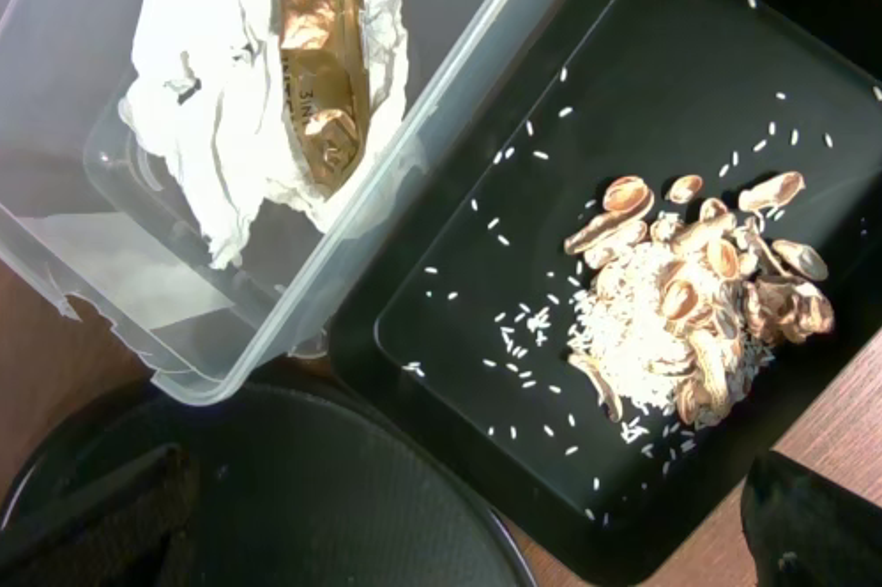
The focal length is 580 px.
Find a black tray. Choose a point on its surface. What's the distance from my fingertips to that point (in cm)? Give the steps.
Where the fingertips would meet: at (465, 478), depth ≈ 9.5 cm
Black tray: at (681, 62), depth ≈ 27.1 cm
Ahead = object depth - fingertip depth = 27.1 - 9.5 = 17.6 cm
Right of the fingertips ≈ 10.2 cm
Down from the fingertips ≈ -13.2 cm
Straight-line distance = √(ahead² + right² + down²) = √(17.6² + 10.2² + (-13.2)²) = 24.2 cm
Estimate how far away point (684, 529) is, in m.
0.25
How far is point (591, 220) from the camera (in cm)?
28.3
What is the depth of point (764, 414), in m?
0.26
